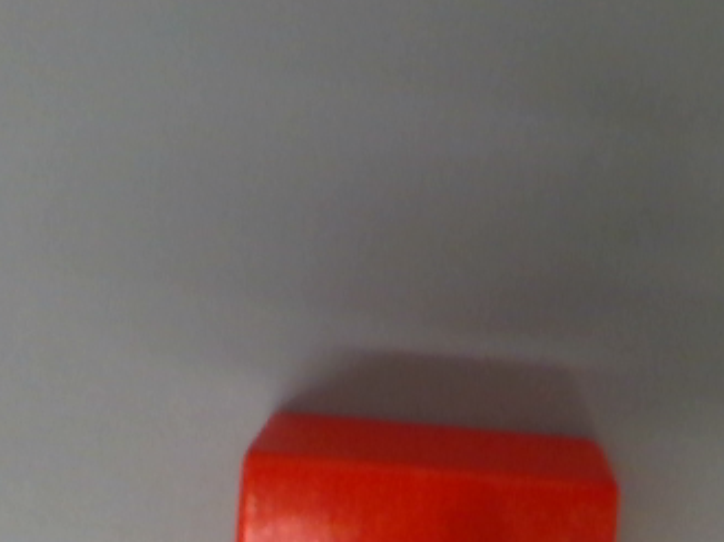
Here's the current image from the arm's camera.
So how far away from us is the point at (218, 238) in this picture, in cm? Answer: 17.7
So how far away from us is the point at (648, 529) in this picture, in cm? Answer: 17.7
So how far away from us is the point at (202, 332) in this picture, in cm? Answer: 17.8
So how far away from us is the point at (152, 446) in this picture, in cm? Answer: 18.1
